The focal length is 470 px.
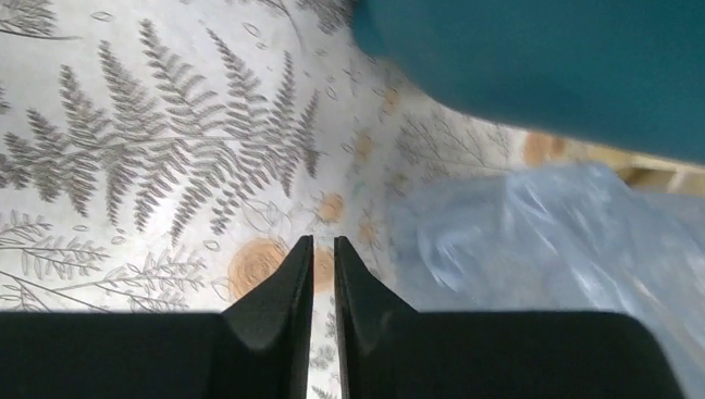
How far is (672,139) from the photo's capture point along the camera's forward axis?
0.580 feet

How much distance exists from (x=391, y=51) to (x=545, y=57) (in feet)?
0.297

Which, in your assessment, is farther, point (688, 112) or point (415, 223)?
point (415, 223)

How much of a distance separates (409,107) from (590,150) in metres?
0.280

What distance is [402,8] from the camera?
216 mm

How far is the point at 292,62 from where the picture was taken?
0.790 feet

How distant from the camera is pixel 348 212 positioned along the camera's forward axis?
0.293 m

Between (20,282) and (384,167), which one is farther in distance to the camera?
(384,167)

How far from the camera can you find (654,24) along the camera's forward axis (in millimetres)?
140

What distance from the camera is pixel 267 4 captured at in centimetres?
22.4

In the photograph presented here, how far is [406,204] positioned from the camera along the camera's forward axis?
12.95 inches

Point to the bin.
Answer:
(576, 12)

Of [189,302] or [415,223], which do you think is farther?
[415,223]

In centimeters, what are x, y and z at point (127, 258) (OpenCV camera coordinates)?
(-10.3, 2.7, 20.9)

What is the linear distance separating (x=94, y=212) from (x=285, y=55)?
0.118 m

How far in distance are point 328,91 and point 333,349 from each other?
6.65 inches

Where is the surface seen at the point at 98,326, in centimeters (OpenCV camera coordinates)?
(-1.8, 0.9, 3.3)

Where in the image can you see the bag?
(608, 263)

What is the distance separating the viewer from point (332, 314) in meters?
0.306
